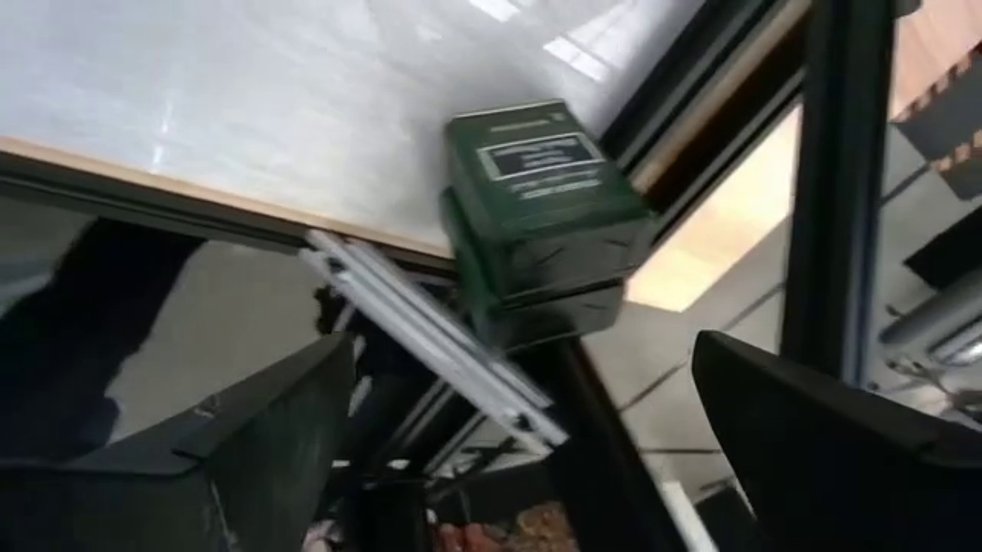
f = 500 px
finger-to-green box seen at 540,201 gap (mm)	100
